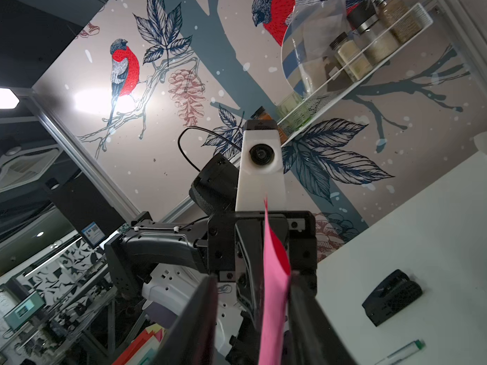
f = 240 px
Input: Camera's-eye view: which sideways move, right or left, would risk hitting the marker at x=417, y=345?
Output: right
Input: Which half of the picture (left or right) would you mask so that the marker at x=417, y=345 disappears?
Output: right
